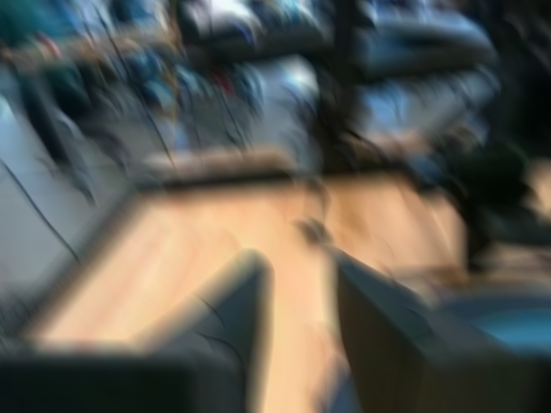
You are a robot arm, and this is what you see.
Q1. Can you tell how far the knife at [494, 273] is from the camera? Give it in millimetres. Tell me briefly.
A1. 415 millimeters or so.

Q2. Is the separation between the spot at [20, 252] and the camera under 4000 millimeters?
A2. Yep.

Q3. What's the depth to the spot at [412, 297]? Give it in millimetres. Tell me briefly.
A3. Estimated at 77 millimeters.

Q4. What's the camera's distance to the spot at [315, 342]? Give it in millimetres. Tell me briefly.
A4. Depth: 369 millimeters.

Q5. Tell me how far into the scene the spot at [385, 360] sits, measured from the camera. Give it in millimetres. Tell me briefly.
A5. Approximately 70 millimeters.

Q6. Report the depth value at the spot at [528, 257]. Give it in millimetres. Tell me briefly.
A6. About 429 millimeters.

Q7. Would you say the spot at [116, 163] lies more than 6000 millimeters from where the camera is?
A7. Nope.

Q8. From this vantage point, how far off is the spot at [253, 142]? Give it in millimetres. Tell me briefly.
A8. About 3143 millimeters.

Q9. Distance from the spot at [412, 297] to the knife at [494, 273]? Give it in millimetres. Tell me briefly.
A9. approx 404 millimeters

